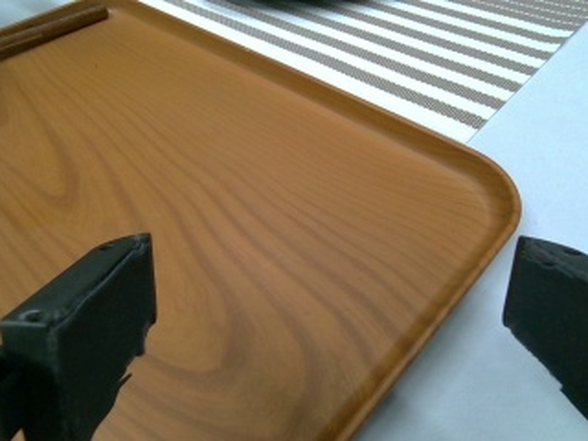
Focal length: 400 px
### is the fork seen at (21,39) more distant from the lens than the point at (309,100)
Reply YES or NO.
YES

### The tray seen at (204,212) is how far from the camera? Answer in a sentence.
The tray seen at (204,212) lies at roughly 18.6cm from the camera.

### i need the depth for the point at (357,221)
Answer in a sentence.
Looking through the camera, the point at (357,221) is about 17.6cm away.

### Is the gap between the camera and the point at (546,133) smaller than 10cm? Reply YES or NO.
NO

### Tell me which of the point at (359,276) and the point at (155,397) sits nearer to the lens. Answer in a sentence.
Between the point at (359,276) and the point at (155,397), the one closer to the camera is the point at (155,397).

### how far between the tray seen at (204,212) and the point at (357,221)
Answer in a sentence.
The point at (357,221) lies at a distance from the tray seen at (204,212) of about 7.0cm.

